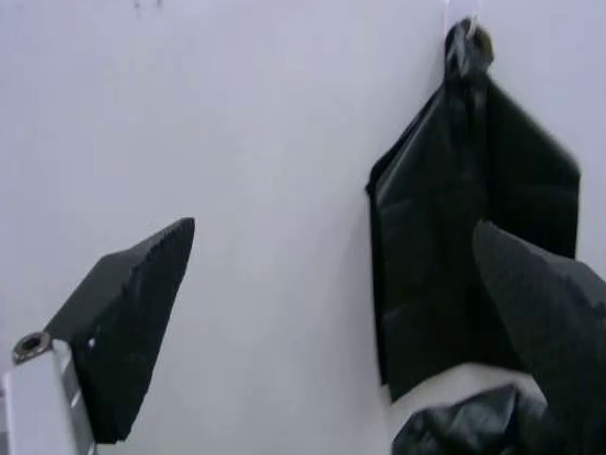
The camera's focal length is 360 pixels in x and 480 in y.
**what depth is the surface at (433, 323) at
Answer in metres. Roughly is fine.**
0.53

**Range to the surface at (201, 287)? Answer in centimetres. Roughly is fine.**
56

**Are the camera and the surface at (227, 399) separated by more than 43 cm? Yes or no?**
Yes.

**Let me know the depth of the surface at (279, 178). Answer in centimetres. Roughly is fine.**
53

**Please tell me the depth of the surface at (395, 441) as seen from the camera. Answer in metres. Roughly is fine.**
0.59

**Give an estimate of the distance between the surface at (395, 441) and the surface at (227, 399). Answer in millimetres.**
286

